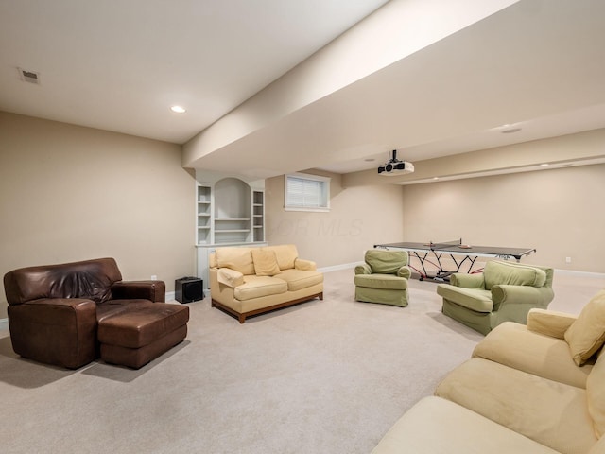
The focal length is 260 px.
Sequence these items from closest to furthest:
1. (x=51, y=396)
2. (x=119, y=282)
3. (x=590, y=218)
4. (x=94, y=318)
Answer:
(x=51, y=396), (x=94, y=318), (x=119, y=282), (x=590, y=218)

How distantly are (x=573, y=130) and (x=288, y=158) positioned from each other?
409 cm

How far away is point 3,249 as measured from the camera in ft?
10.2

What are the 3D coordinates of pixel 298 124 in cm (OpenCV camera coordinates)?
(-4, -101, 254)

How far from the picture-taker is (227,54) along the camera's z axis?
6.63 feet

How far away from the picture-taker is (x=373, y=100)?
6.62ft

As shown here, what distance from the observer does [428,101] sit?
6.73ft

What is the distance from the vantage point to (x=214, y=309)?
153 inches

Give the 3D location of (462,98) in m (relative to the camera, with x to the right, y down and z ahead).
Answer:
(1.25, -1.00, 2.02)

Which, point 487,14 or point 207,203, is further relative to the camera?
point 207,203

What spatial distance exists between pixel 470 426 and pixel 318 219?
559 cm

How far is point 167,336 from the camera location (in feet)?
8.48

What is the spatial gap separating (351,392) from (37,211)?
4.25 metres

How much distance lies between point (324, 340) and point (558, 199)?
667 cm

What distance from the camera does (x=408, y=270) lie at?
13.4 ft

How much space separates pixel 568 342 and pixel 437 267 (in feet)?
19.0

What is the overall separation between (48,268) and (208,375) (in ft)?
7.03

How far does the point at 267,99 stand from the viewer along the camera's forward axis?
2.50 metres

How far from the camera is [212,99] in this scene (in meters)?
2.77

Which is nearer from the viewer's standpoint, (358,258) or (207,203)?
(207,203)

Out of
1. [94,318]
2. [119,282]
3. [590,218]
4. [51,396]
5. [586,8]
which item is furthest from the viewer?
[590,218]

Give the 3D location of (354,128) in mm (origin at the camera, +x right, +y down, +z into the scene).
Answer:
(532, -1019, 2668)

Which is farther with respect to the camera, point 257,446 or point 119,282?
point 119,282
